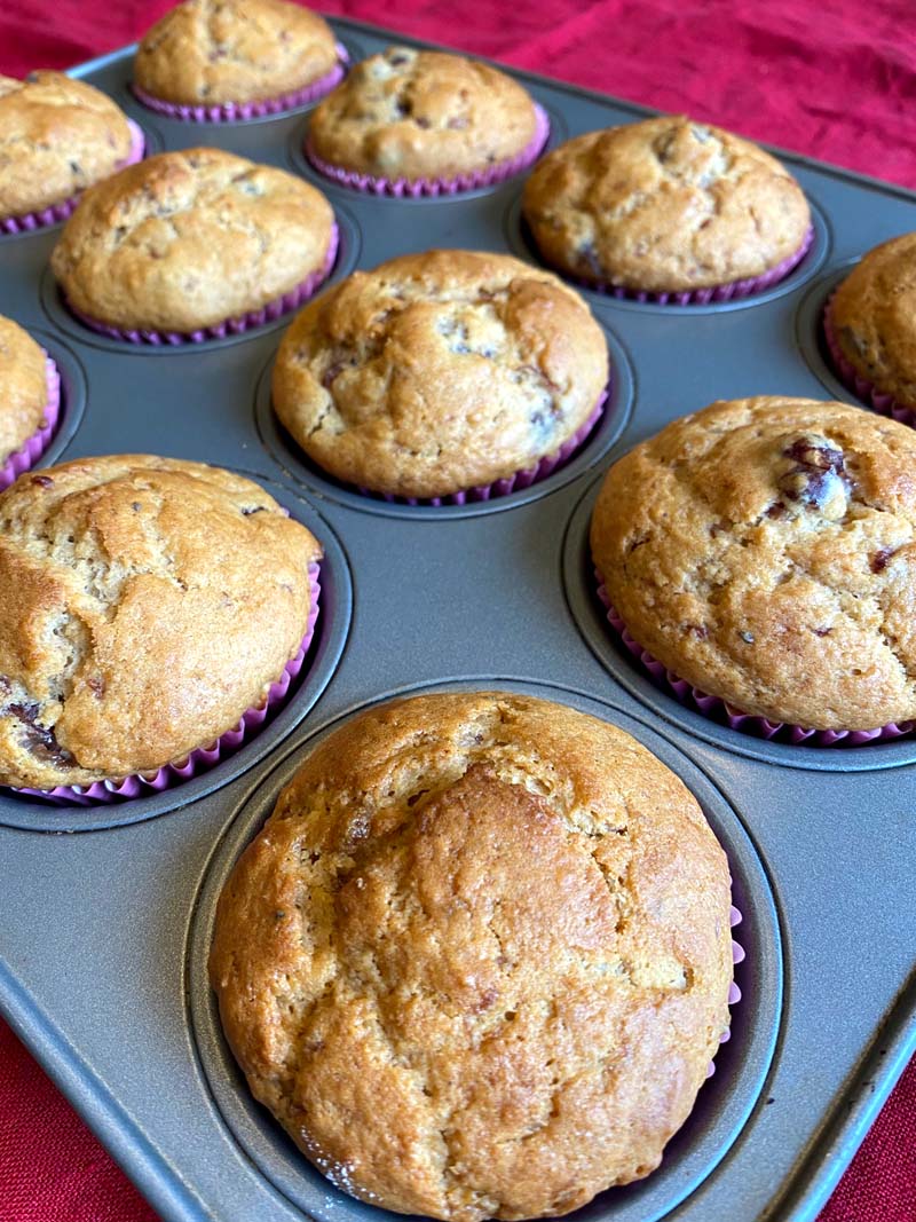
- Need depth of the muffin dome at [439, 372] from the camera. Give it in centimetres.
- about 26.0 cm
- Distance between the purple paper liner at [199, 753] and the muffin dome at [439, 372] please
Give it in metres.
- about 0.086 m
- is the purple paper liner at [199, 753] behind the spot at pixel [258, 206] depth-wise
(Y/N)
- N
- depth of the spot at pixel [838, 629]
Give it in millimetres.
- about 225 mm
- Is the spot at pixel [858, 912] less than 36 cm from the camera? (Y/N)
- Y
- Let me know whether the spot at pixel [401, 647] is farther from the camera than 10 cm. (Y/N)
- Y
